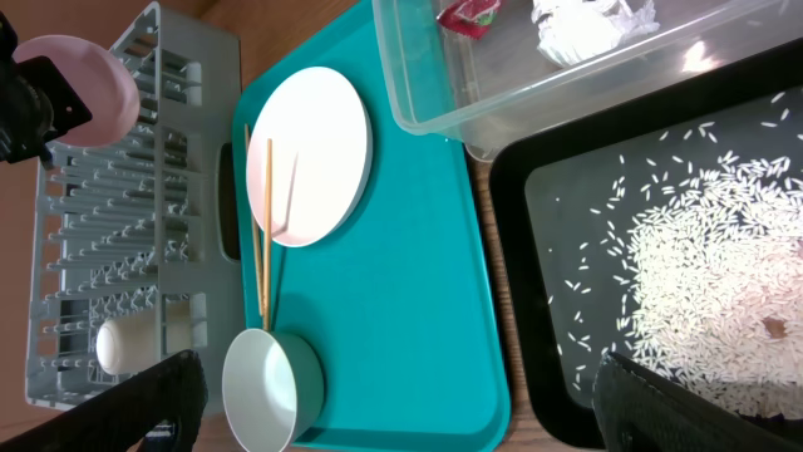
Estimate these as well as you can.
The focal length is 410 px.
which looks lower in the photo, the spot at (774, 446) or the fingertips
The spot at (774, 446) is lower in the photo.

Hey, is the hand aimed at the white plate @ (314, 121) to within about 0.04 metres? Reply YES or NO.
NO

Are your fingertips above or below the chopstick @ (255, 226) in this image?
The fingertips appear below the chopstick @ (255, 226) in the image.

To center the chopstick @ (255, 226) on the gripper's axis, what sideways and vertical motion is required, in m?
The in-plane displacement from the gripper axis to the chopstick @ (255, 226) amounts to 0.171 metres to the left and 0.131 metres down.

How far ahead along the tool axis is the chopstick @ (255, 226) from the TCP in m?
The forward distance from the fingertips along the tool axis to the chopstick @ (255, 226) is 0.363 metres.

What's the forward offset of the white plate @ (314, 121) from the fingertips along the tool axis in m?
Projected onto the approach axis, the distance from the fingertips to the white plate @ (314, 121) comes to 0.368 metres.

